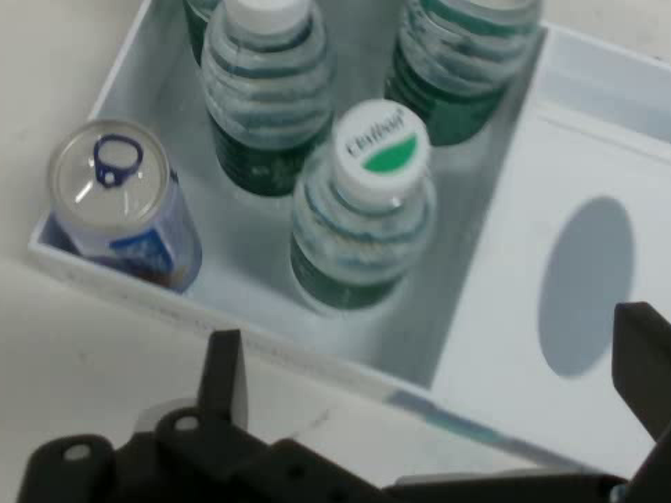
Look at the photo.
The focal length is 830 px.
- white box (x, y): (158, 80)
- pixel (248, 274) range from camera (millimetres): 456
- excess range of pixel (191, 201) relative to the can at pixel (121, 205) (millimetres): 142
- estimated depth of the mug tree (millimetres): Not in this picture.
